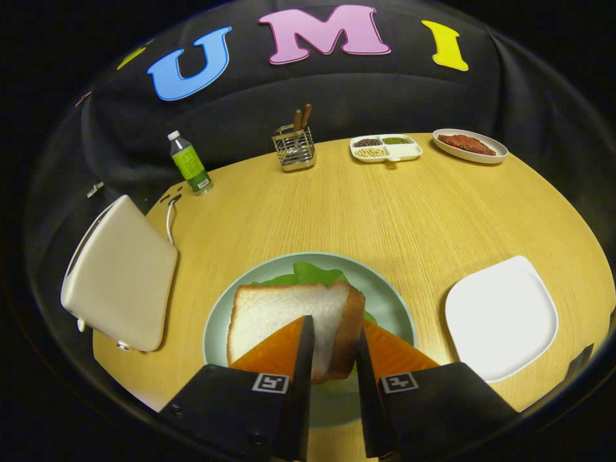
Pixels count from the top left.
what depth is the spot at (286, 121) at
About 54.0cm.
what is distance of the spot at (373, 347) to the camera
About 9.6cm.
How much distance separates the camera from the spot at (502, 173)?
About 28.5cm.
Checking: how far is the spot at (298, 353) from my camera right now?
About 9.4cm.
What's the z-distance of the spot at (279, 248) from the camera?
About 28.8cm.
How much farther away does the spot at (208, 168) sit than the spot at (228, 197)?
About 21.4cm.
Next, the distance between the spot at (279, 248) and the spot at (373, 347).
About 21.1cm.
